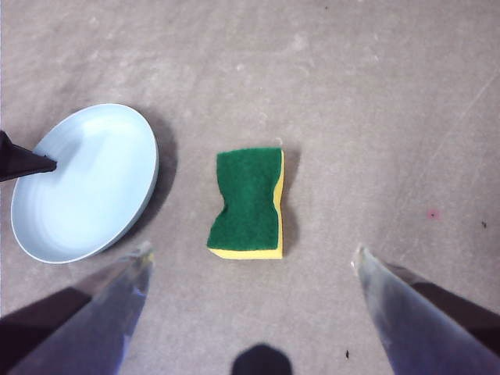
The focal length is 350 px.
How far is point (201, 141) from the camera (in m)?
0.41
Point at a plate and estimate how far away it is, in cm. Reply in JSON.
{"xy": [79, 187], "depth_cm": 43.1}
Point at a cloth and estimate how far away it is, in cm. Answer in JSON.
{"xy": [248, 201], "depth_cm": 31.8}
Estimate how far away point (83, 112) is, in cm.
45.0
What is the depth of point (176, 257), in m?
0.36
